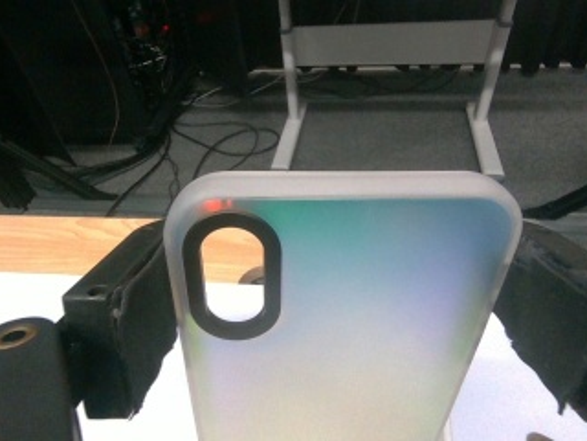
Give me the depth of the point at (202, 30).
168.9 cm
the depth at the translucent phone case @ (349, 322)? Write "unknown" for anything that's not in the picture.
8.3 cm
